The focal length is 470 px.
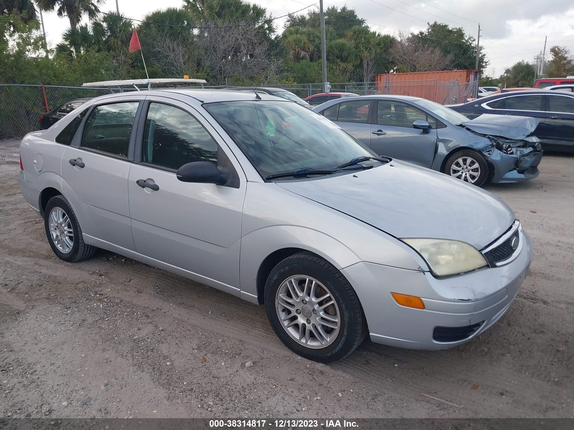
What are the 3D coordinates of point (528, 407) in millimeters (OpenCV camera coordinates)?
(1371, 1094, 2666)

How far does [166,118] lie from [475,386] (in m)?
2.96

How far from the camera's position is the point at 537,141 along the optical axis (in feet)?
25.4

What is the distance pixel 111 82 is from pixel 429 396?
22.6 ft

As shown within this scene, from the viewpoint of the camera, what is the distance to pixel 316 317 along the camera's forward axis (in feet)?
9.80

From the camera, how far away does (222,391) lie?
285 centimetres

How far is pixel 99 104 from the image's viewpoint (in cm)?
446

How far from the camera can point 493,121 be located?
26.1ft

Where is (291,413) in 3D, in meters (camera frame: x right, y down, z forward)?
(0.02, 1.12, 2.66)

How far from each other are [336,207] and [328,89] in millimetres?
20525

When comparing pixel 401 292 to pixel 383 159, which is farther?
pixel 383 159

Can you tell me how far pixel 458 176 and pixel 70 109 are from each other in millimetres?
9924

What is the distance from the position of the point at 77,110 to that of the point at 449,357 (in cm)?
407

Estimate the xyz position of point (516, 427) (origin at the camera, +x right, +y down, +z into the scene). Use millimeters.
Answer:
(1229, 1141, 2518)

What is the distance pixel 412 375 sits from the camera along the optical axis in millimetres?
3014

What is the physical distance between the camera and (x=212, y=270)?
348cm

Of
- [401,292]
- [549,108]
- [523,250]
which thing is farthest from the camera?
[549,108]

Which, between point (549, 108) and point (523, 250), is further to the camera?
point (549, 108)

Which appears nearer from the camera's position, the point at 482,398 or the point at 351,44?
the point at 482,398

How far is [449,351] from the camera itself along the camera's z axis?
10.7ft

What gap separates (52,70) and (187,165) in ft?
55.9

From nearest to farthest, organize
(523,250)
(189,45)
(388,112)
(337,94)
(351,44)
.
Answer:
1. (523,250)
2. (388,112)
3. (337,94)
4. (189,45)
5. (351,44)

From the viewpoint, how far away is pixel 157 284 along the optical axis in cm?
436
